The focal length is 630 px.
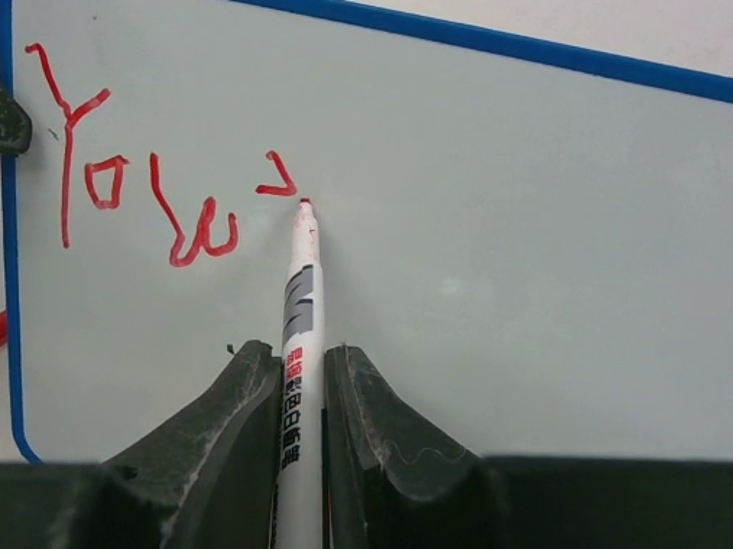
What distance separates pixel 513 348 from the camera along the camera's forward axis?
0.654 feet

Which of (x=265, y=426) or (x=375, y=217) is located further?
(x=375, y=217)

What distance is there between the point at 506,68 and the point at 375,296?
78mm

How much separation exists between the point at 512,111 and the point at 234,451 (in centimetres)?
13.1

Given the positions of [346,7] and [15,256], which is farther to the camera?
[15,256]

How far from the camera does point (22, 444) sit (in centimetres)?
25.9

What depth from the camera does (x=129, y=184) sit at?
0.681 ft

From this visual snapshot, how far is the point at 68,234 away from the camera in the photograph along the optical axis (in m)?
0.219

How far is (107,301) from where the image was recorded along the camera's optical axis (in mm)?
226

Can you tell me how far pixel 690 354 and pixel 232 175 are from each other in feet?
0.484

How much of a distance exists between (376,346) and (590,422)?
0.071m

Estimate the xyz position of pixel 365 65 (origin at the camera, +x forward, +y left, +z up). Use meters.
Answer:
(0.180, 0.001, 0.060)

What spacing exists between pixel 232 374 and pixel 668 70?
13.4 centimetres

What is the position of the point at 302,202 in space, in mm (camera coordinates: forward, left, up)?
(195, 20, 22)

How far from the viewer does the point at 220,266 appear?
8.33 inches

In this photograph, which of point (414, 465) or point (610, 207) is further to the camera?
point (610, 207)

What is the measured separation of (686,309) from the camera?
0.604 feet

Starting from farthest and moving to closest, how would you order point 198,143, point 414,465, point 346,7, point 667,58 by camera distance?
point 667,58 → point 198,143 → point 346,7 → point 414,465

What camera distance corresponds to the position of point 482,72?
17.4 centimetres

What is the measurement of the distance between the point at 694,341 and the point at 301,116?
0.132 meters

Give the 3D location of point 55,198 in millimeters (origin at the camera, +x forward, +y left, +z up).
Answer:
(215, 111, 27)

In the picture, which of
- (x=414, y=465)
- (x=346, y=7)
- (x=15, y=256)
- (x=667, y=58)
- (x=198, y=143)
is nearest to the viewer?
(x=414, y=465)

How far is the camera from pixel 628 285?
18.5cm
